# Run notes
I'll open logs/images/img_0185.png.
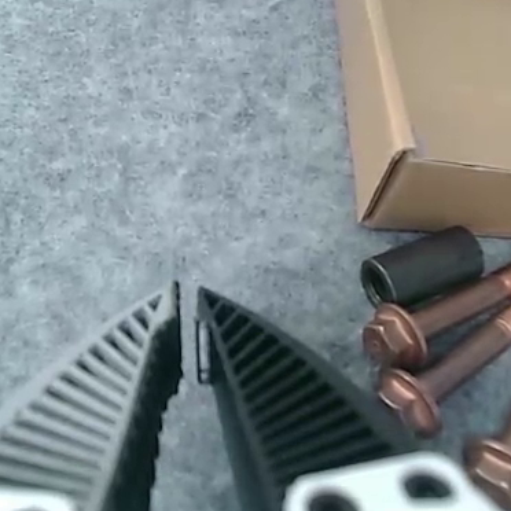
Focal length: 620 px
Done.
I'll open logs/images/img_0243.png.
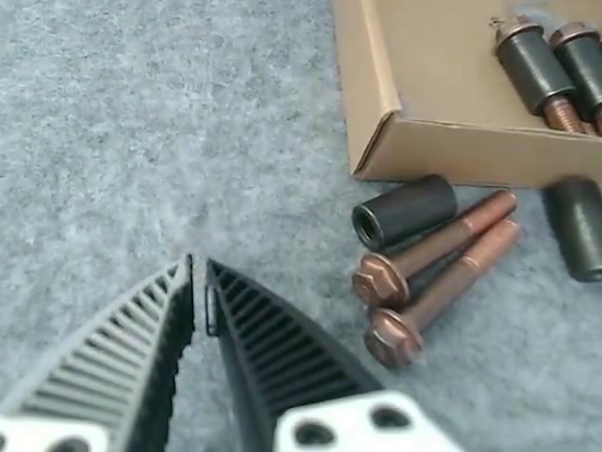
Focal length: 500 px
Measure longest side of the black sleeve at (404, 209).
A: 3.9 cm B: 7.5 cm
A: 3.9 cm
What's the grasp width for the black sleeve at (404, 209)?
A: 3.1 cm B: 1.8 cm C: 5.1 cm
B: 1.8 cm
